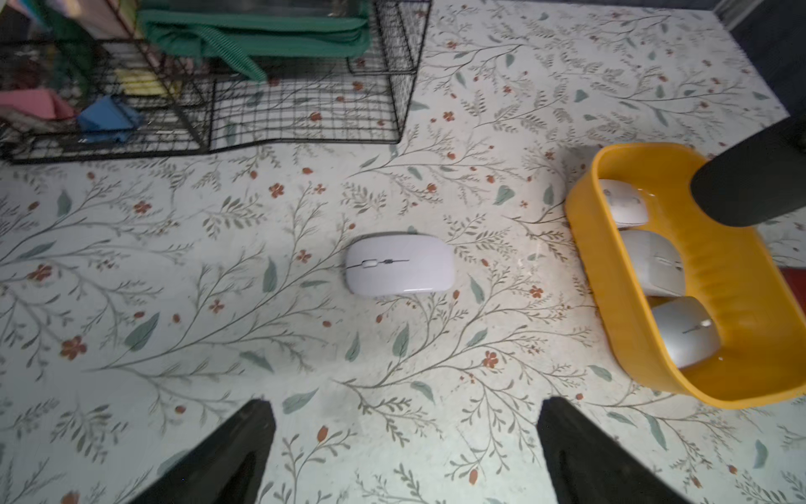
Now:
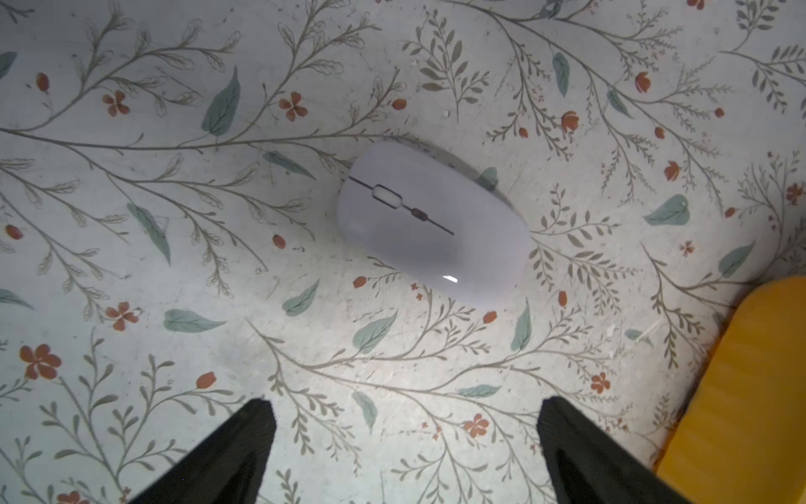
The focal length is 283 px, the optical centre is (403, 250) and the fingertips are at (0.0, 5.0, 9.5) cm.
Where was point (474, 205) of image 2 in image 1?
[412, 243]
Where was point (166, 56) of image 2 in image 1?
[234, 270]
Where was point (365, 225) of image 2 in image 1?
[366, 285]
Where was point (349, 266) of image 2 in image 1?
[369, 314]
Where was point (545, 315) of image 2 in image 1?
[482, 276]
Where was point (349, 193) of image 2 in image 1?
[351, 274]
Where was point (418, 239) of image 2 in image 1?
[395, 273]
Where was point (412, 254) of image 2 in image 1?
[396, 281]
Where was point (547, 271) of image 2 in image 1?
[468, 255]
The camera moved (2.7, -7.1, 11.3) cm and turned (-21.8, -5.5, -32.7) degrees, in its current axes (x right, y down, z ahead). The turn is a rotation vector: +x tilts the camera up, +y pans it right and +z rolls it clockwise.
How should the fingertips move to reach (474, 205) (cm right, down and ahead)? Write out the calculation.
Same point in image 1: (412, 243)
Lens distortion: small
Corrected for the turn = (412, 243) rotated by (21.8, 5.5, 32.7) degrees = (475, 149)
Disparity in y = 149 - 205 = -56 px
Pixels from centre = 149 - 250 = -101 px
Depth = (focal length * move down - pixels from centre * move ahead) / disparity = (283 * (-7.1) - (-101) * 11.3) / (-56) = (-2009.3 - (-1141.3)) / (-56) = -868 / (-56) = 15.5 cm
Right of the camera: about 3.9 cm
Down from the camera: about -2.3 cm
Offset = (right, down, depth) - fingertips = (3.9, -2.3, 15.5) - (0.0, 5.0, 9.5) = (3.9, -7.3, 6.0) cm
If I closed now, would that point be between the fingertips? no
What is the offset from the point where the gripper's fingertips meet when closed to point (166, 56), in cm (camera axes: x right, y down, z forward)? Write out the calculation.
Same point in image 1: (234, 270)
Lens distortion: small
Corrected for the turn = (234, 270) rotated by (21.8, 5.5, 32.7) degrees = (300, 72)
Disparity in x = 300 - 166 = 134 px
Pixels from centre = 300 - 403 = -103 px
Depth = (focal length * move right - pixels from centre * move ahead) / disparity = (283 * 2.7 - (-103) * 11.3) / 134 = (764.1 - (-1163.9)) / 134 = 1928 / 134 = 14.4 cm
Right of the camera: about -12.1 cm
Down from the camera: about -9.3 cm
Offset = (right, down, depth) - fingertips = (-12.1, -9.3, 14.4) - (0.0, 5.0, 9.5) = (-12.1, -14.3, 4.9) cm
If I closed now, would that point be between the fingertips? no
